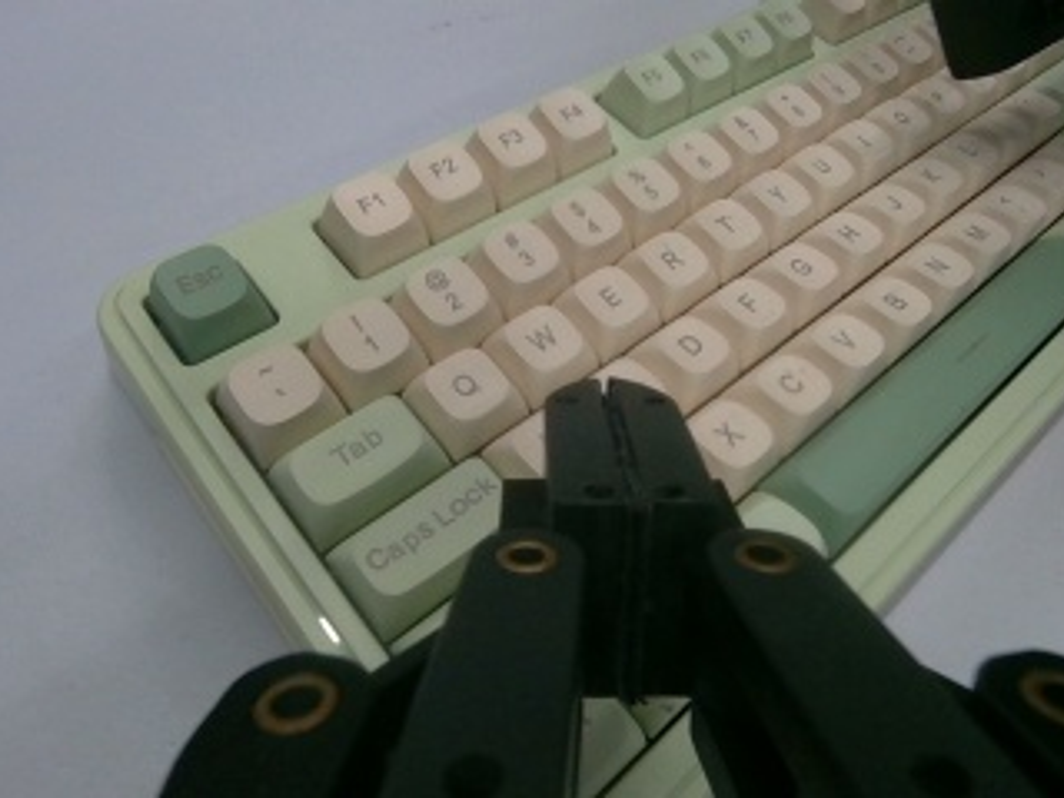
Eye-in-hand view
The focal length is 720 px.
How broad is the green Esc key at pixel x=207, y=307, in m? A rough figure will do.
Approx. 0.02 m
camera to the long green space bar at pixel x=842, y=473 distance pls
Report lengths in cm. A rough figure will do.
Approx. 14 cm
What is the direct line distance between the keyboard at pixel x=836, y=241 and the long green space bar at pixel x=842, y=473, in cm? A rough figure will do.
Approx. 6 cm
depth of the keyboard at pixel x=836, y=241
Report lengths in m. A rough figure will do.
Approx. 0.17 m
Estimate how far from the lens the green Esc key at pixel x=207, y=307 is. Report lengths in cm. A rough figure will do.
Approx. 13 cm
